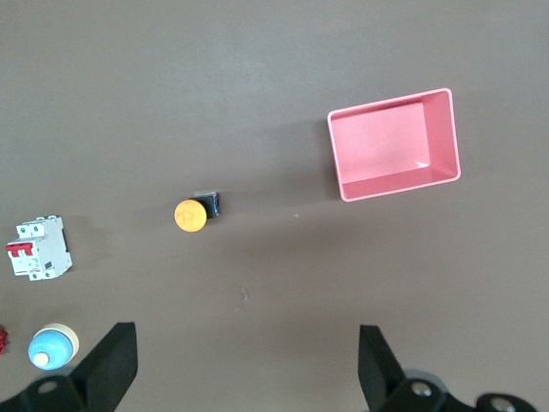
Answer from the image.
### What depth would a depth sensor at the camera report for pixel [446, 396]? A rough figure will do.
Looking through the camera, pixel [446, 396] is about 10 centimeters away.

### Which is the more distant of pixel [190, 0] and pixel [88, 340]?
As for pixel [190, 0] and pixel [88, 340], the farther away is pixel [88, 340].

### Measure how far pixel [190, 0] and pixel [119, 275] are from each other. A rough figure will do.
The real-world distance between pixel [190, 0] and pixel [119, 275] is approximately 39 centimeters.

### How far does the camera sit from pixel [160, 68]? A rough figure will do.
Pixel [160, 68] has a depth from the camera of 49 centimeters.

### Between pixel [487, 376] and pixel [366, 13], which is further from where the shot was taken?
Given pixel [366, 13] and pixel [487, 376], the farther one from the lens is pixel [487, 376].

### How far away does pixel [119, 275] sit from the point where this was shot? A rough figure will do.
In this image, the depth of pixel [119, 275] is roughly 55 centimeters.

